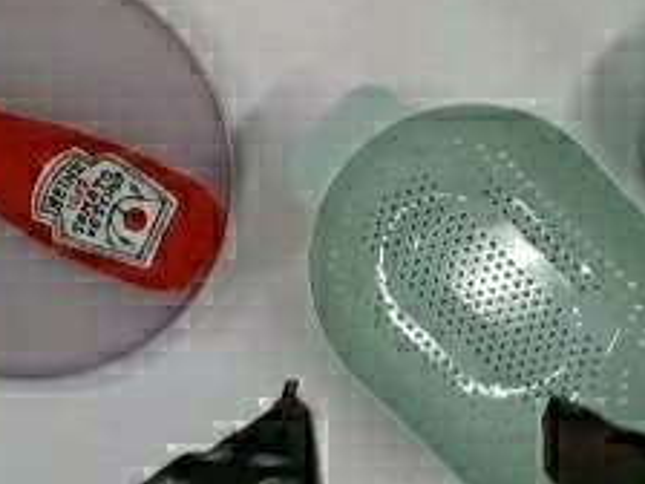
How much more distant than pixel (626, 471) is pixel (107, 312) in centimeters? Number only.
38.3
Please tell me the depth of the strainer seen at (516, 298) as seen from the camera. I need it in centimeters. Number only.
52.0
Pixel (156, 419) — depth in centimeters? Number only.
54.2
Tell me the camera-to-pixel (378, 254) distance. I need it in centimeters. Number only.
51.4
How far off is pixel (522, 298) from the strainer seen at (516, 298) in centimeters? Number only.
0.3
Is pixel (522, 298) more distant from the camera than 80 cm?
no
